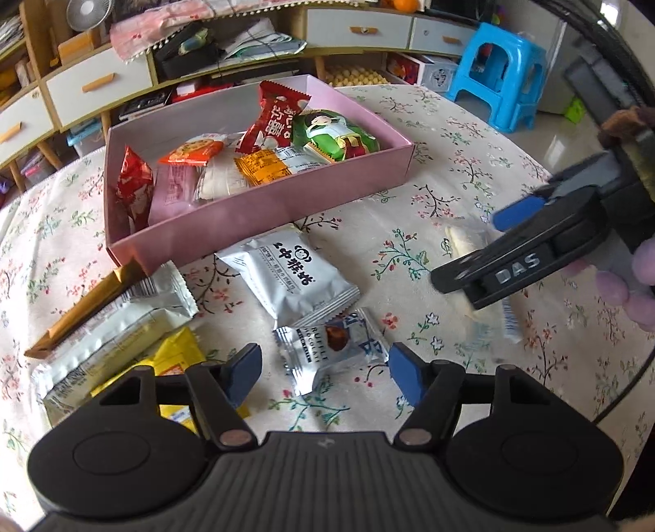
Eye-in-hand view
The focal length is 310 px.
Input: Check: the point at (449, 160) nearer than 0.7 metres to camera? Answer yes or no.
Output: yes
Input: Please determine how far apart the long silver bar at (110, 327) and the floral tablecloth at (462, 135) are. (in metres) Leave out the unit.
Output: 0.43
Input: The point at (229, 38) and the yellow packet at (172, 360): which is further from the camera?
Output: point at (229, 38)
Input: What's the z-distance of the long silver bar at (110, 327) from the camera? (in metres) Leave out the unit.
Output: 0.15
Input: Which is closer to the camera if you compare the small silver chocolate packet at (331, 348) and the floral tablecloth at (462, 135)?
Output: small silver chocolate packet
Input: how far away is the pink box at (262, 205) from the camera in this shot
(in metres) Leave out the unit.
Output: 0.20
